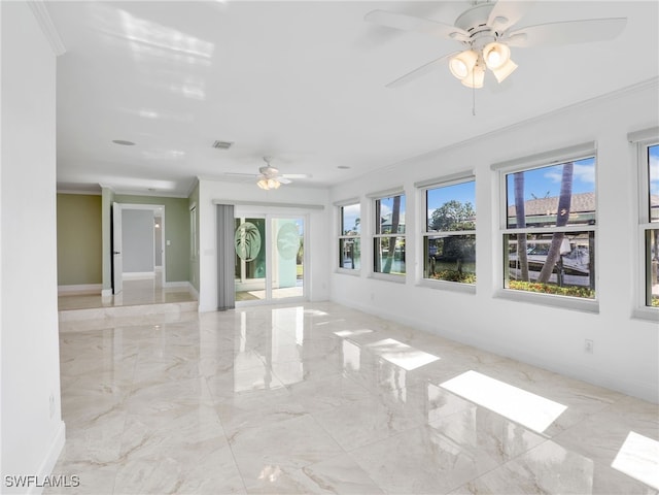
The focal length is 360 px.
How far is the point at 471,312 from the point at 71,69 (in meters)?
4.61

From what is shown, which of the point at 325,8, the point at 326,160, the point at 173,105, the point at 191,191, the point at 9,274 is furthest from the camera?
the point at 191,191

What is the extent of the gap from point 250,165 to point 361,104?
9.41ft

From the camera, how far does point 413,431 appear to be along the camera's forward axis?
2.46m

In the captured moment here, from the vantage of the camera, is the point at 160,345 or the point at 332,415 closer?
the point at 332,415

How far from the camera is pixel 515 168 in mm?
4020

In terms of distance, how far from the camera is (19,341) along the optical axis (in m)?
1.68

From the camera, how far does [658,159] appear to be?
118 inches

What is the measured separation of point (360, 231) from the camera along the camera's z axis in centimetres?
689

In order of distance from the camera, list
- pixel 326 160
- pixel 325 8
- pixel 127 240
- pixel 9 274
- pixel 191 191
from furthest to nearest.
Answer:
pixel 127 240 → pixel 191 191 → pixel 326 160 → pixel 325 8 → pixel 9 274

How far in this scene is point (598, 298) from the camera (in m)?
3.29

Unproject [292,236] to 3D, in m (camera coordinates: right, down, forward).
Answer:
(-0.80, -0.24, 7.82)

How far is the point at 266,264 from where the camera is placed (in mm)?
7531

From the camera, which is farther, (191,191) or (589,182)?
(191,191)

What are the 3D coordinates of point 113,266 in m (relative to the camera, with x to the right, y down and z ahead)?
(-4.62, 0.41, 7.67)

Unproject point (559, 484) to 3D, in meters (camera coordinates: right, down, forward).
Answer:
(1.23, 1.27, 1.92)

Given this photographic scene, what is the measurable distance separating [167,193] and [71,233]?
2.26 meters

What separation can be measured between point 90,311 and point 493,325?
20.6ft

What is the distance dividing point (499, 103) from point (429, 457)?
2999 millimetres

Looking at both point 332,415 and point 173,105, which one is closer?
point 332,415

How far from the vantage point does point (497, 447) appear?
2273 mm

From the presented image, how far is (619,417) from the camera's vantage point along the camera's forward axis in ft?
8.69

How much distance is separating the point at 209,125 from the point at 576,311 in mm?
4124
